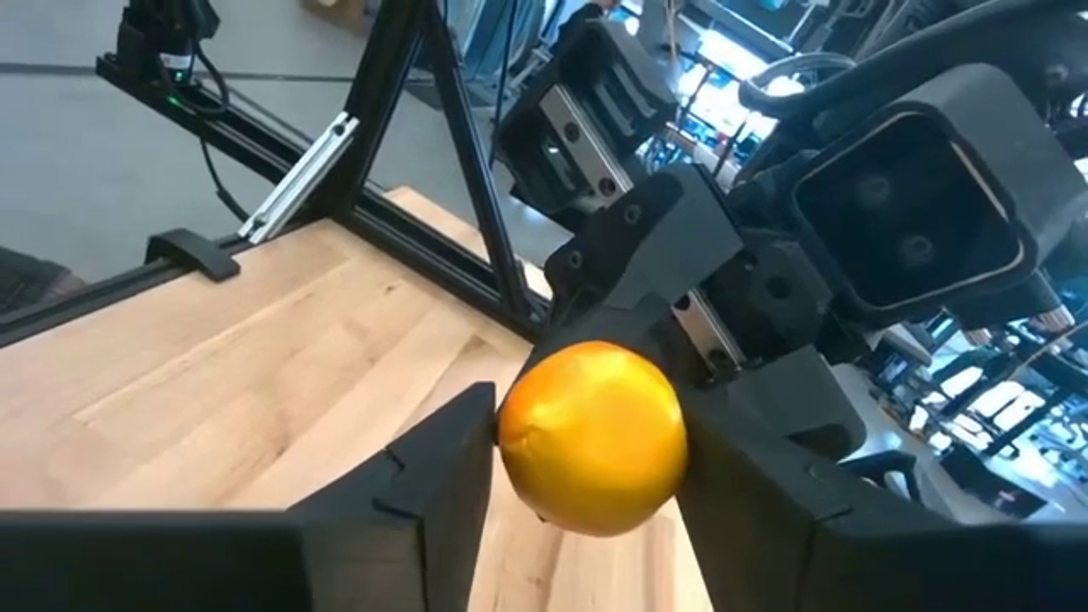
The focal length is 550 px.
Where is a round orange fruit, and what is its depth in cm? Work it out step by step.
Pixel: (590, 419)
Edge pixels: (553, 356), (637, 525)
Apparent size = √((637 − 553)² + (525 − 356)²) = 189 px
True size ≈ 3.1 cm
Distance from the camera = focal length × true size ÷ apparent size = 550 × 3.1 ÷ 189 = 9.0 cm
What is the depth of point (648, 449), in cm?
9.1
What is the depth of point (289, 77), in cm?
336.4
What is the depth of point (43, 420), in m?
0.28
